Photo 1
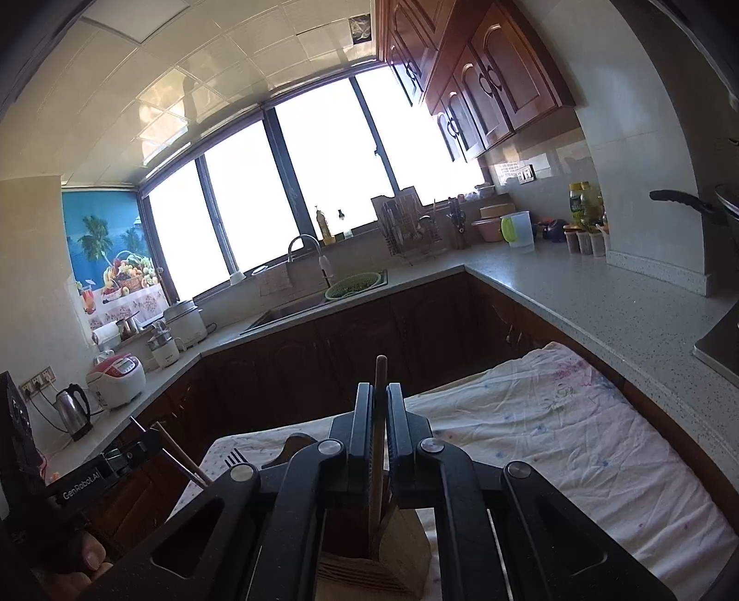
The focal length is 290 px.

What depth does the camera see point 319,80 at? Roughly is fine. 1.5 m.
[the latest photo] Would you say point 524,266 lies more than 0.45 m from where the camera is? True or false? True.
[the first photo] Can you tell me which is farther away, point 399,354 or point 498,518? Point 399,354.
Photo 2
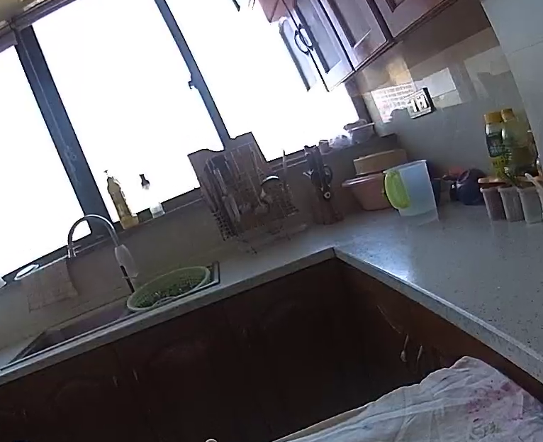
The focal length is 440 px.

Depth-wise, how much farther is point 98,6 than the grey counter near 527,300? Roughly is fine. 1.3 m.
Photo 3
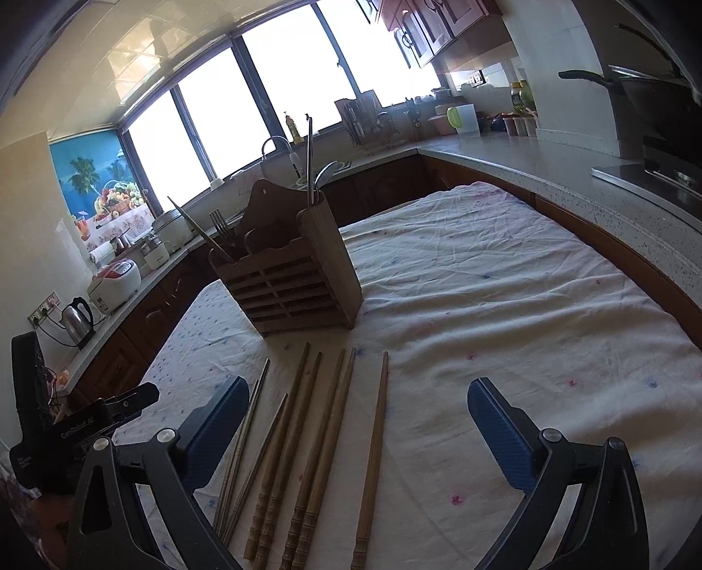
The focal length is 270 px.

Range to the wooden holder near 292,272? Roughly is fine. 0.3 m.
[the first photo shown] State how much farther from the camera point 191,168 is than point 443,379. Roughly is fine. 0.4 m.
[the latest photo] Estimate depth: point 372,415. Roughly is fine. 0.2 m.
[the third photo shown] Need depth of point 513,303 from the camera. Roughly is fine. 0.2 m.
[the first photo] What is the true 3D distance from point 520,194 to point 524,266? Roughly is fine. 0.8 m.
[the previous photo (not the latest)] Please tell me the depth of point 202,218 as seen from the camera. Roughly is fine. 1.7 m.
